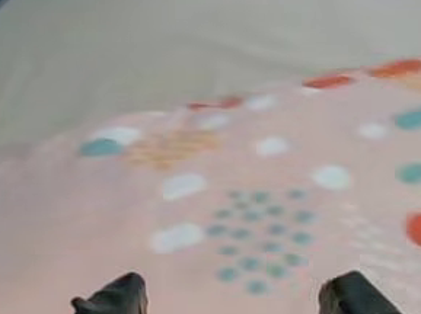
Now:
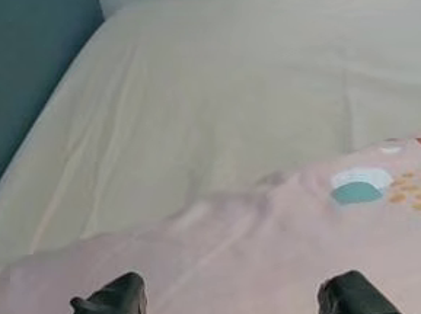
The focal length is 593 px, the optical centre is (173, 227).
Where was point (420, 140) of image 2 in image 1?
[189, 105]
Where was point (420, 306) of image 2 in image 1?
[92, 242]
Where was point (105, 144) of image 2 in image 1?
out of view
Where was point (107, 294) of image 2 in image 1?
on the gripper
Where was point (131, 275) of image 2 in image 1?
on the gripper
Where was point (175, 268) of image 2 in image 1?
out of view
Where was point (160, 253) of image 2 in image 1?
out of view
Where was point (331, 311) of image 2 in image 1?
on the gripper
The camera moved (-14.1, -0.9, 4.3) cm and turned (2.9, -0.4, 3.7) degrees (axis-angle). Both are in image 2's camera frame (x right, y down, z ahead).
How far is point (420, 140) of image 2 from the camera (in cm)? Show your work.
Same point in image 1: (189, 105)
Lens distortion: small
With the camera's turn undone = (189, 105) rotated by (-2.9, 0.4, -3.7) degrees = (186, 135)
Disparity in x = 186 - 420 = -234 px
Pixels from centre = 186 - 173 = 13 px
Depth = (focal length · move right - pixels from centre · move ahead) / disparity = (593 · (-14.1) - 13 · 4.3) / (-234) = (-8361.3 - 55.9) / (-234) = -8417.2 / (-234) = 36.0 cm
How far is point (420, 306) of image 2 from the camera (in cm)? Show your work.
Same point in image 1: (92, 242)
Lens distortion: small
With the camera's turn undone = (92, 242) rotated by (-2.9, 0.4, -3.7) degrees = (98, 277)
Disparity in x = 98 - 420 = -322 px
Pixels from centre = 98 - 173 = -75 px
Depth = (focal length · move right - pixels from centre · move ahead) / disparity = (593 · (-14.1) - (-75) · 4.3) / (-322) = (-8361.3 - (-322.5)) / (-322) = -8038.8 / (-322) = 25.0 cm
